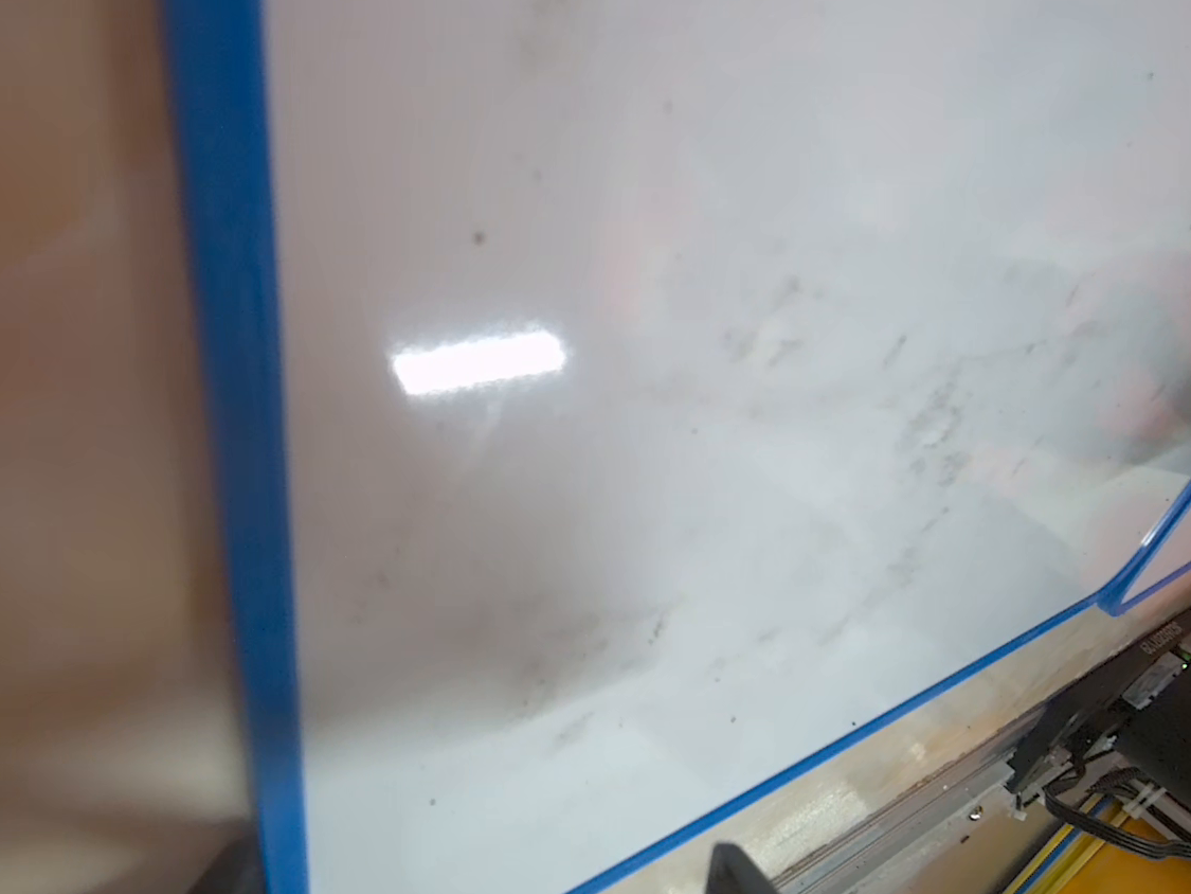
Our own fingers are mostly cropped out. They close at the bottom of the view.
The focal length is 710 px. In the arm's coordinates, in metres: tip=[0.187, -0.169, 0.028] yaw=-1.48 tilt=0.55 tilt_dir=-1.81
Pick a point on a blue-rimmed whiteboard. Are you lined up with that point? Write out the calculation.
Blue-rimmed whiteboard: pixel (753, 208)
Where the gripper would land: (439, 773)
Gap right in the picture ≈ 0.039 m
Gap up in the picture ≈ 0.073 m
Picture right, in the arm's axes = (cos(yaw), sin(yaw)) = (cos(-1.48), sin(-1.48)) = (0.091, -0.996)
Picture up, in the arm's axes = (-sin(yaw), cos(yaw)) = (0.996, 0.091)
Move = gap right * picture right + gap up * picture up = 0.039 * (0.091, -0.996) + 0.073 * (0.996, 0.091) = (0.076, -0.032) m
Goal = tip + move = (0.187, -0.169) + (0.076, -0.032) = (0.263, -0.201) m
Distance to move = sqrt(0.076^2 + (-0.032)^2) = 0.082 m
Lined up (within 0.02 m)? 0.082 >= 0.02, so no
